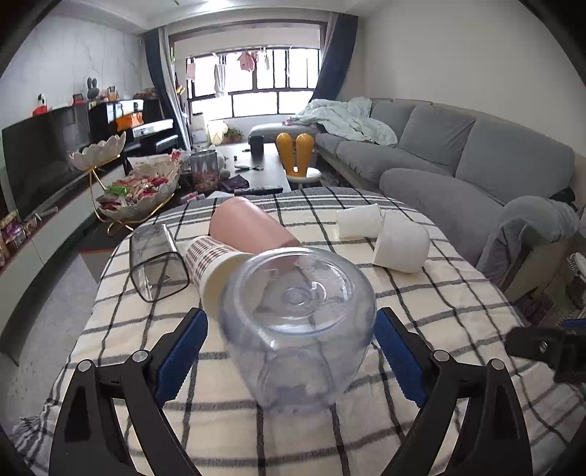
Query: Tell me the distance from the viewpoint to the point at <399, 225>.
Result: 24.0 centimeters.
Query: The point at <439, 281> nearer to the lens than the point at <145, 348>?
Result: No.
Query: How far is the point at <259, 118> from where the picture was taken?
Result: 398.6 centimeters.
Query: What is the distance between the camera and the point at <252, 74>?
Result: 341.5 centimeters.
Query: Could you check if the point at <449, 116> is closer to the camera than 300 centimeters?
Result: Yes.
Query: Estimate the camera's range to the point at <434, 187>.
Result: 76.5 centimeters.
